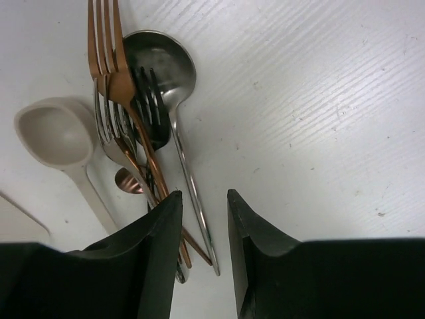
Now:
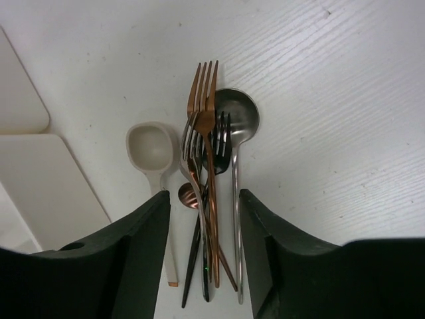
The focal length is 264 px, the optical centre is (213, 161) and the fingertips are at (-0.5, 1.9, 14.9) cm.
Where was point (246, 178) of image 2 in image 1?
[195, 146]
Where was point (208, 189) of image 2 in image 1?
[150, 169]
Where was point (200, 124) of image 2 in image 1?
[116, 91]
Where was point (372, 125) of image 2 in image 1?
[340, 52]
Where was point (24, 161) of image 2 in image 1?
out of view
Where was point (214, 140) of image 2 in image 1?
[142, 107]
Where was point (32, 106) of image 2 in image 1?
out of view
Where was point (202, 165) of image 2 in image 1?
[136, 141]
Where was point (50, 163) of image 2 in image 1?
out of view
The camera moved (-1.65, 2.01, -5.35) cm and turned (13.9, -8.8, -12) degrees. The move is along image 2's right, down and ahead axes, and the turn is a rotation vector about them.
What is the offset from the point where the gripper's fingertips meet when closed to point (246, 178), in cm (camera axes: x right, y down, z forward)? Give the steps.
In image 1: (195, 146)
Lens distortion: small
Corrected for the turn = (195, 146) rotated by (-13.9, 8.8, 12) degrees = (232, 211)
Shift in y = 211 - 178 = 33 px
Pixels from centre = 211 - 161 = 50 px
Depth = (focal length * move down - pixels from centre * move ahead) / shift = (264 * 2.01 - 50 * (-5.35)) / 33 = (530.64 - (-267.5)) / 33 = 798.14 / 33 = 24.2 cm
Right of the camera = (x - centre x) * depth / focal length = (246 - 213) * 24.2 / 264 = 3.0 cm
Down from the camera = (y - centre y) * depth / focal length = (178 - 161) * 24.2 / 264 = 1.6 cm
Offset = (right, down, depth) - fingertips = (3.0, 1.6, 24.2) - (-0.5, 1.9, 14.9) = (3.5, -0.3, 9.3) cm
Between the fingers? no
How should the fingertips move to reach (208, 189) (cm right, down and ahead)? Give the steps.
In image 1: (150, 169)
Lens distortion: small
Corrected for the turn = (150, 169) rotated by (-13.9, 8.8, 12) degrees = (183, 224)
Shift in y = 224 - 189 = 35 px
Pixels from centre = 224 - 161 = 63 px
Depth = (focal length * move down - pixels from centre * move ahead) / shift = (264 * 2.01 - 63 * (-5.35)) / 35 = (530.64 - (-337.05)) / 35 = 867.69 / 35 = 24.8 cm
Right of the camera = (x - centre x) * depth / focal length = (208 - 213) * 24.8 / 264 = -0.5 cm
Down from the camera = (y - centre y) * depth / focal length = (189 - 161) * 24.8 / 264 = 2.6 cm
Offset = (right, down, depth) - fingertips = (-0.5, 2.6, 24.8) - (-0.5, 1.9, 14.9) = (0.0, 0.7, 9.9) cm
Between the fingers? no
